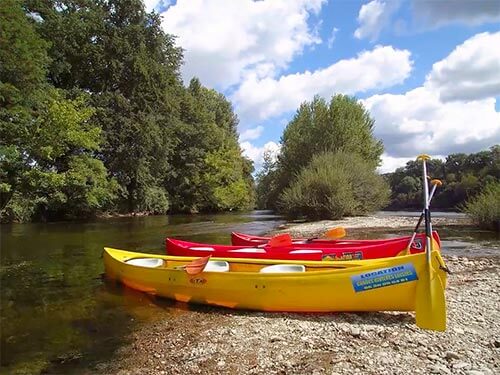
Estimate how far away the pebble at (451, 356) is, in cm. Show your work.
Endpoints: (444, 357), (458, 356)
Actual size ~ 17.4 cm
Size in pixels = sqrt((458 - 444)**2 + (357 - 356)**2) = 14 px
Focal length ~ 440 px
Distance from the camera = focal length * actual size / size in pixels = 440 * 17.4 / 14 = 546.9 cm
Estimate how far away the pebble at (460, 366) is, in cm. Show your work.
Endpoints: (452, 366), (470, 365)
Actual size ~ 20.5 cm
Size in pixels = sqrt((470 - 452)**2 + (366 - 365)**2) = 18 px
Distance from the camera = focal length * actual size / size in pixels = 440 * 20.5 / 18 = 501.1 cm
